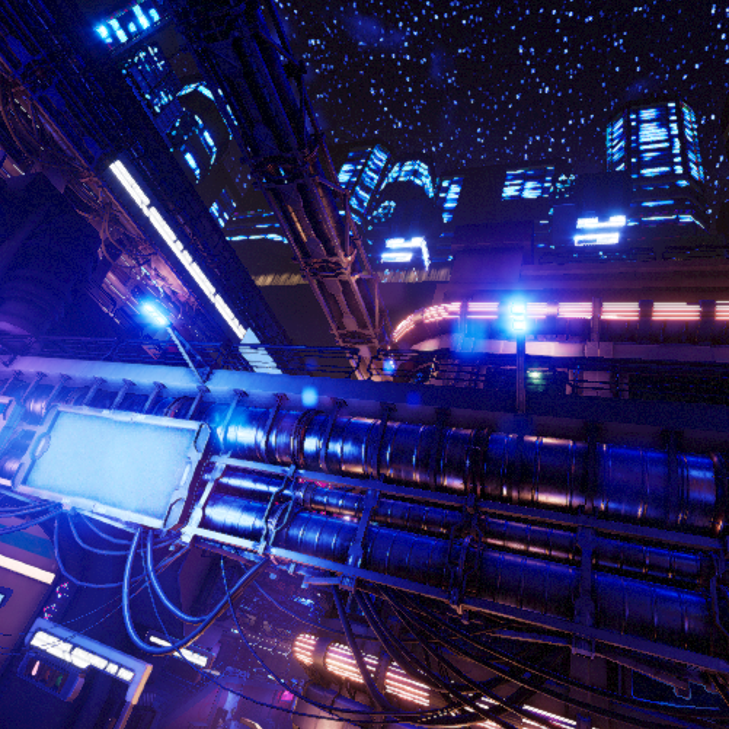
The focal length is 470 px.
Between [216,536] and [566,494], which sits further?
[216,536]

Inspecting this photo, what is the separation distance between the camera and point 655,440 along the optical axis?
1074 centimetres

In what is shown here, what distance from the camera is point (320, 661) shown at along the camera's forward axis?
1351cm

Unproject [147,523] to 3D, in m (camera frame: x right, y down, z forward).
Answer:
(-5.96, 4.38, 12.51)

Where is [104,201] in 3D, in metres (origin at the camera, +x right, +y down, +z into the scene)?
(-25.89, -16.04, 46.24)

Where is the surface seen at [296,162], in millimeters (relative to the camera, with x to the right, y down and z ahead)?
(-2590, -7539, 17695)

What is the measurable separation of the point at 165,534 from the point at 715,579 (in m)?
14.8

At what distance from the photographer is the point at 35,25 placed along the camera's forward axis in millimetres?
39535

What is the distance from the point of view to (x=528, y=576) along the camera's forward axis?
10.0 meters

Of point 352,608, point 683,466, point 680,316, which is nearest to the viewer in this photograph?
point 683,466

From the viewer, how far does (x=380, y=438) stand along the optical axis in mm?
12176

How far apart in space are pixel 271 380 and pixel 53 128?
137ft

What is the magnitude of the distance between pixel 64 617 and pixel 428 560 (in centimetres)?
3143

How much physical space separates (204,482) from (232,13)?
14.3 meters

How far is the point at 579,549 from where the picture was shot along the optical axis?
10.7 metres

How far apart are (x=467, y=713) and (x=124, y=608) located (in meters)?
9.75

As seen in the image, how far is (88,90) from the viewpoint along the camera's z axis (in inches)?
1688

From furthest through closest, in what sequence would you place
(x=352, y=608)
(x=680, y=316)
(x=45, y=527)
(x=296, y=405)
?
(x=45, y=527) > (x=680, y=316) > (x=352, y=608) > (x=296, y=405)

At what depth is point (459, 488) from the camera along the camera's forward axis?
11.6 meters

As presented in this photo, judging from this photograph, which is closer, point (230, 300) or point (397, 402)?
point (397, 402)

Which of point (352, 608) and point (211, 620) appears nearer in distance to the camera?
point (211, 620)

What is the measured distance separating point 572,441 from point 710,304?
9757mm

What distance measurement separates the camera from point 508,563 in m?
10.4
